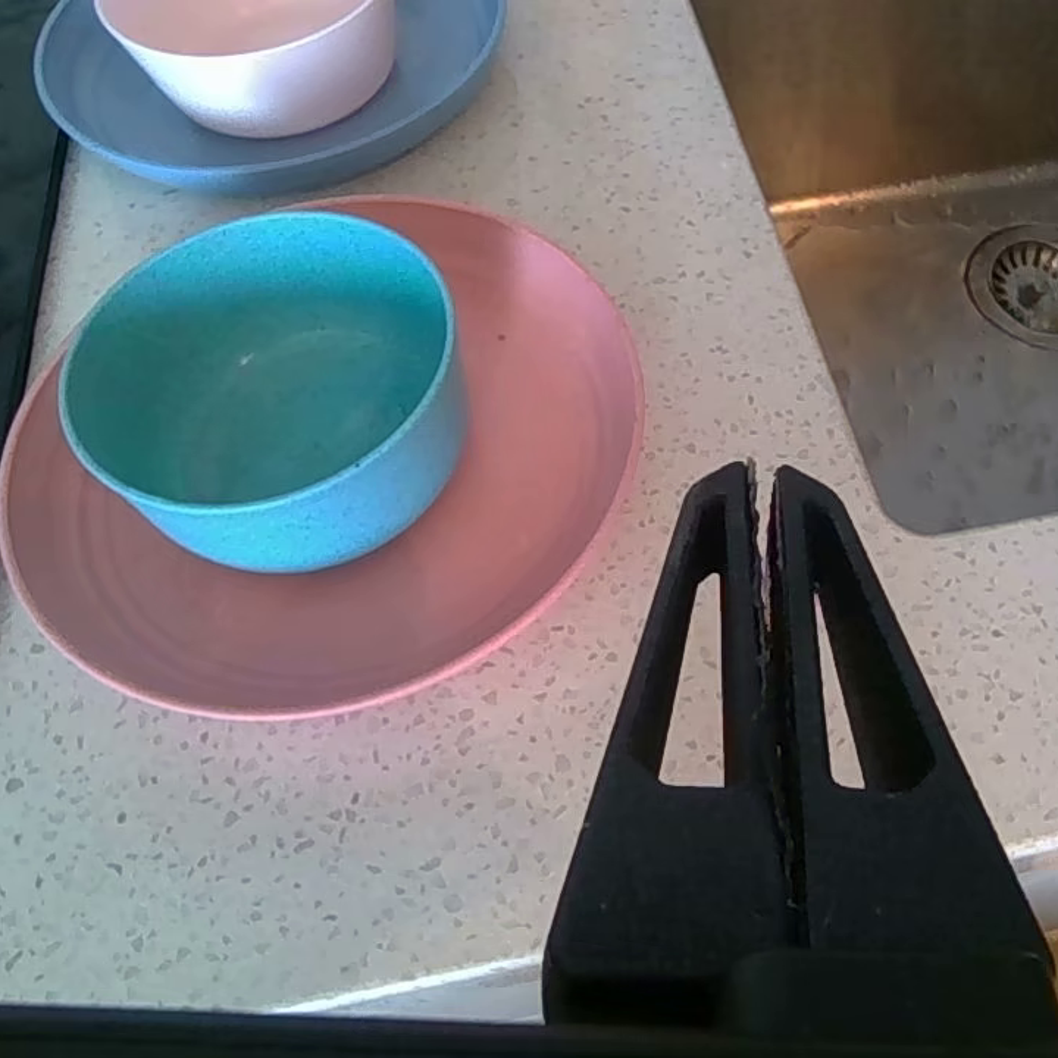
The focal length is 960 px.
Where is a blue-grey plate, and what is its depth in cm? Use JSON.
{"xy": [103, 100], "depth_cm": 39.9}
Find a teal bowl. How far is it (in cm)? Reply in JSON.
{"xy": [260, 372], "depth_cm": 33.2}
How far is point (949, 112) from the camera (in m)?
0.662
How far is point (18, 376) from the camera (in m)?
0.349
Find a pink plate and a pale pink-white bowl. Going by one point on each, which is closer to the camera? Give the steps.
Pink plate: pixel (227, 644), depth ≈ 29.3 cm
Pale pink-white bowl: pixel (266, 68), depth ≈ 36.9 cm
Depths: 29.3 < 36.9
Answer: pink plate
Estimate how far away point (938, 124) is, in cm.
66.9
